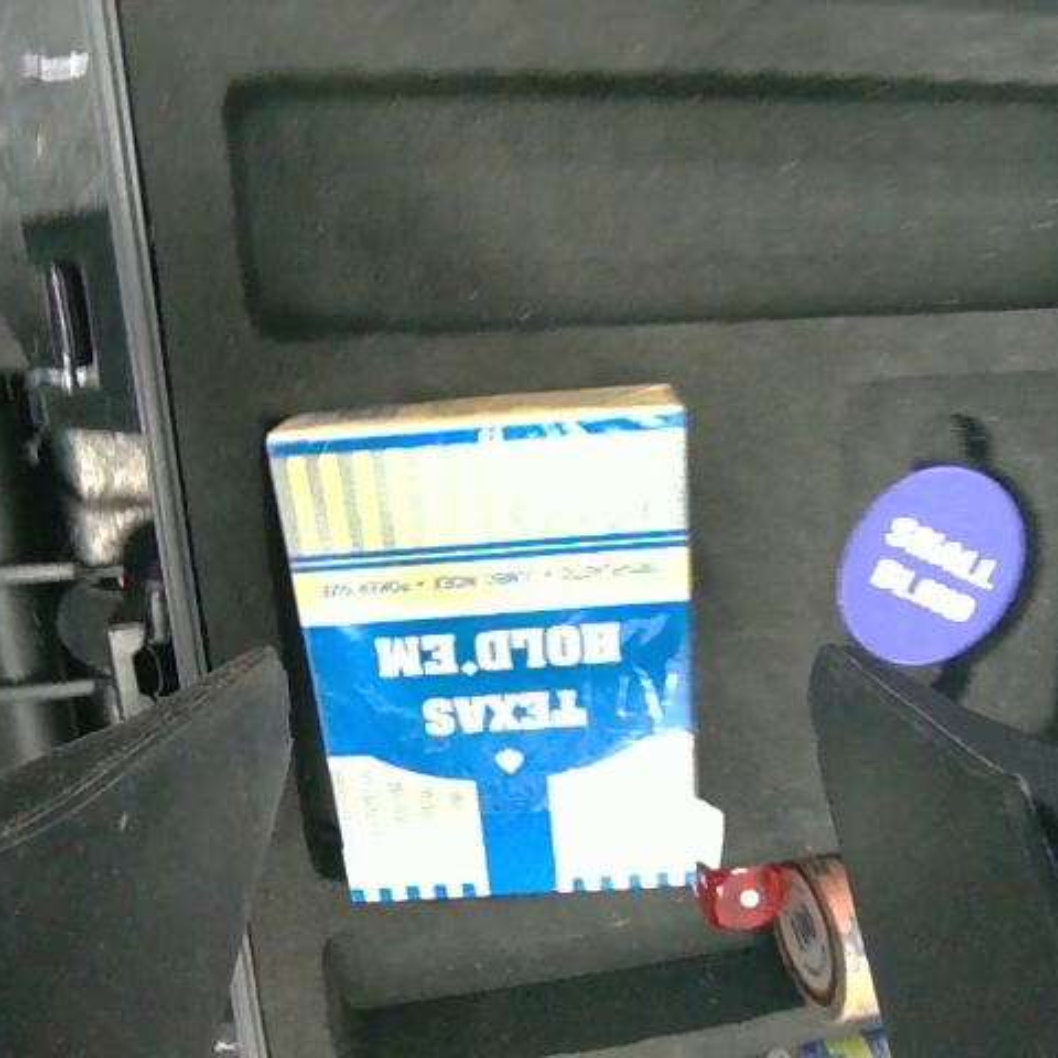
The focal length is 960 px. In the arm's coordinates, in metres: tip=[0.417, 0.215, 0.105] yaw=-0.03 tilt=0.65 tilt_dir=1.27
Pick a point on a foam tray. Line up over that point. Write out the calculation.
Foam tray: pixel (805, 208)
Going straight down, the gripper lands at: (535, 631)
Gap right in the picture ~ 0.062 m
Gap up in the picture ~ 0.072 m
Picture right, in the arm's axes = (cos(yaw), sin(yaw)) = (cos(-0.03), sin(-0.03)) = (1.000, -0.030)
Picture up, in the arm's axes = (-sin(yaw), cos(yaw)) = (0.030, 1.000)
Move = gap right * picture right + gap up * picture up = 0.062 * (1.000, -0.030) + 0.072 * (0.030, 1.000) = (0.064, 0.070) m
Target = tip + move = (0.417, 0.215) + (0.064, 0.070) = (0.481, 0.285) m
Distance to move = sqrt(0.064**2 + 0.070**2) = 0.095 m
Lined up before moving (within 0.02 m)? 0.095 >= 0.02, so no
